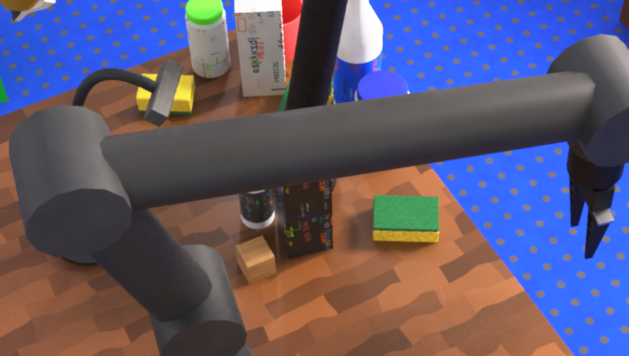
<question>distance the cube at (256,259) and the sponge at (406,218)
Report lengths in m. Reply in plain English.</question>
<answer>Best guess: 0.2 metres.</answer>
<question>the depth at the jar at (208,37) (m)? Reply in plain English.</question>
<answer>It's about 1.9 metres away.</answer>
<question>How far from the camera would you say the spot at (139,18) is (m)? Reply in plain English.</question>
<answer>About 3.3 metres from the camera.</answer>
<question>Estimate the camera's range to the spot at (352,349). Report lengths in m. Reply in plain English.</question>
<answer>Its depth is about 1.7 metres.</answer>
